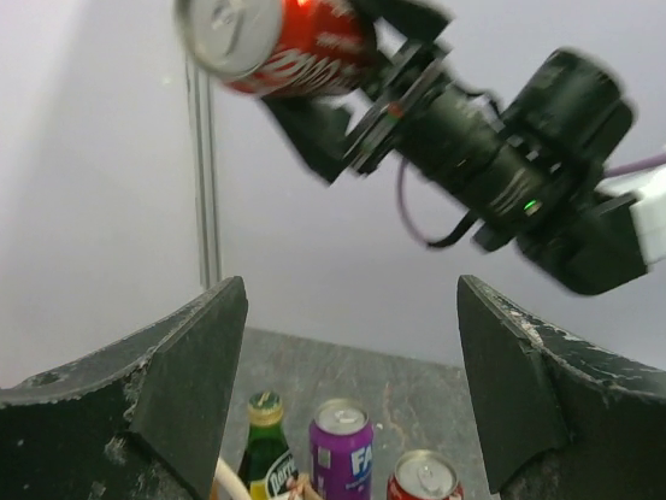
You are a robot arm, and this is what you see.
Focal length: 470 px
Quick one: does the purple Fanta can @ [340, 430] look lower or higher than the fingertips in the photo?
lower
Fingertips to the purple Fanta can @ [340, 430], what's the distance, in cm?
approx. 34.5cm
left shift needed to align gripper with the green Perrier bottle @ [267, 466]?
yes
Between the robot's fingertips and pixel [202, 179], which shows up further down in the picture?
the robot's fingertips
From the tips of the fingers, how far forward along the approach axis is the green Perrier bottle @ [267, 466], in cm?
approx. 0.9cm
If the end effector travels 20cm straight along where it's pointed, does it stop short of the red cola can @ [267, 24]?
no
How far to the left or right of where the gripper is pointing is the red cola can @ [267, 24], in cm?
left: 3.3cm
